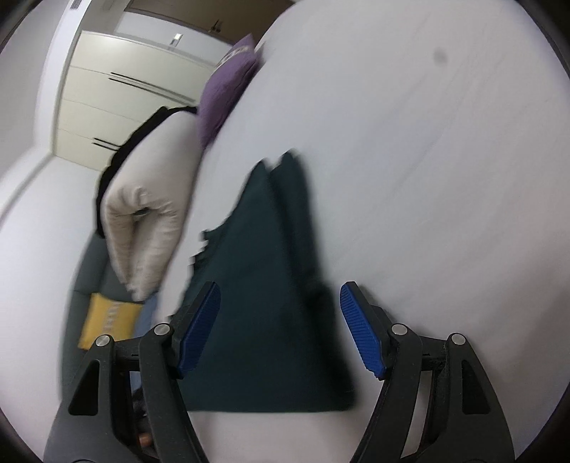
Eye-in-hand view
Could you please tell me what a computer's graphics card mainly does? It renders images for display
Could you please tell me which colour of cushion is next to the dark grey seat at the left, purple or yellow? Yellow
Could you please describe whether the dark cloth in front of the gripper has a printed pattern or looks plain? The dark cloth looks plain, with no visible printed pattern.
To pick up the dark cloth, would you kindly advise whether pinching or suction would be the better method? Pinching
For this image, determine the depth of the yellow cushion at (107, 320). Approx. 917 millimeters.
